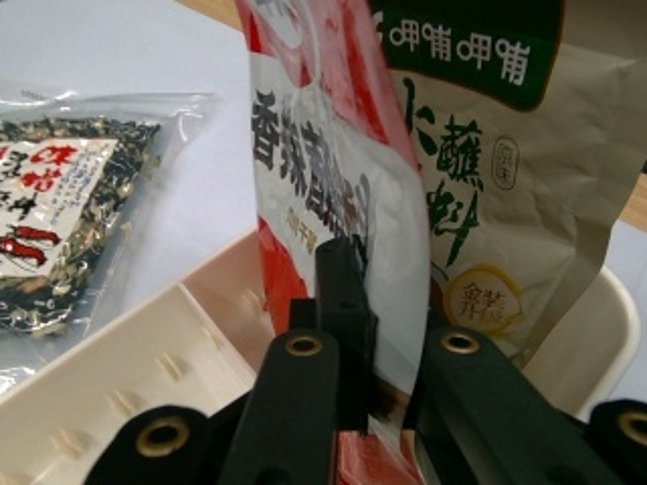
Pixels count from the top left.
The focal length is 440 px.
- distance camera the brown pouch at <538, 152>
I need it in mm. Just the number.
= 119
- Work out how far the surface at <1, 237> is from the camera's viewpoint. I need it in mm. Just the number.
= 260
- Please determine how far apart the brown pouch at <538, 152> and the surface at <57, 427> are. I need it in mm. Just the number.
= 205
- Compare the surface at <474, 156> with the surface at <11, 326>: which one is closer to the camera?
= surface at <474, 156>
- Where along the depth axis is the surface at <33, 154>, counting from the camera (mm)? Just the number.
= 308
